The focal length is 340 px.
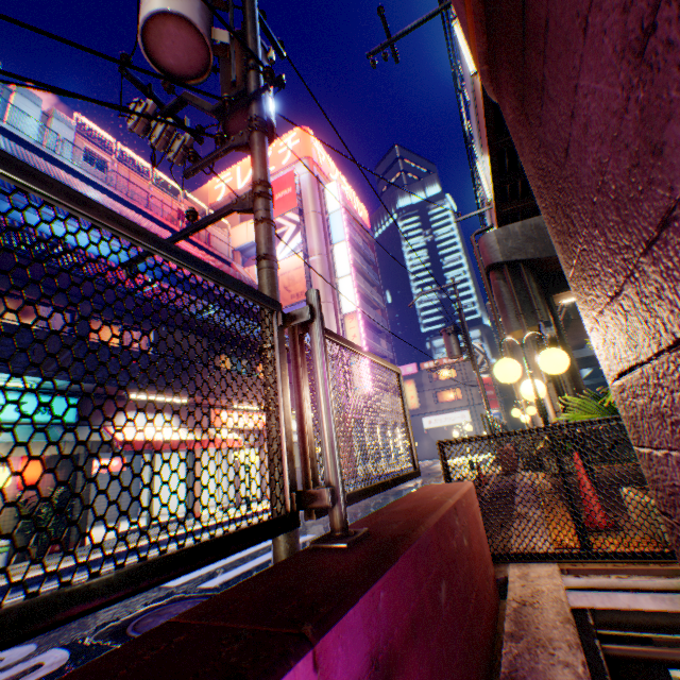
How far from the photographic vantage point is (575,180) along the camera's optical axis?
1.85 metres

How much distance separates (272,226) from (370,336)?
1217 inches

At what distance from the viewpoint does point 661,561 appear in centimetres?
276

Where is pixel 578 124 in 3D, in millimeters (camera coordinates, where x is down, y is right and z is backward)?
(-1018, 1129, -1609)

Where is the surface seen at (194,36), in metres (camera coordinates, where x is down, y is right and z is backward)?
(-3.52, -1.68, -3.94)

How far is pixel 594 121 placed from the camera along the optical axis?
145cm

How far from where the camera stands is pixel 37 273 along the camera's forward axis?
9.47 metres

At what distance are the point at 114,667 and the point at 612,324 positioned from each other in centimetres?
249

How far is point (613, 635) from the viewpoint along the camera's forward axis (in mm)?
3125

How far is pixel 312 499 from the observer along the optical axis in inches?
63.1

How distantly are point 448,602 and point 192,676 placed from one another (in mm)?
1479

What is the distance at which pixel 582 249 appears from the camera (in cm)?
205

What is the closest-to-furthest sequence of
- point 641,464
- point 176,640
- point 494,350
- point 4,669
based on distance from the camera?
point 176,640 → point 641,464 → point 4,669 → point 494,350

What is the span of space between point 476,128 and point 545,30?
1096 cm

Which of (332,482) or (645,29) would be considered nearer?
(645,29)

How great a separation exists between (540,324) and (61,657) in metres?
8.38

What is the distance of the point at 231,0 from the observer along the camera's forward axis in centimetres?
458

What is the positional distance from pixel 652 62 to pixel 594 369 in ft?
172

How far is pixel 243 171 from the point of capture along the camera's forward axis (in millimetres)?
36281

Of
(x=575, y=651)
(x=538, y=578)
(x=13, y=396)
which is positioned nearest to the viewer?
(x=575, y=651)

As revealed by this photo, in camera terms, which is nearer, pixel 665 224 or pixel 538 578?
pixel 665 224

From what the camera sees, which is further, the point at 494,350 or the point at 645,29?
the point at 494,350

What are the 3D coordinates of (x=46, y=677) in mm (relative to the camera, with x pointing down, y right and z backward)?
(3209, -2795, -3234)
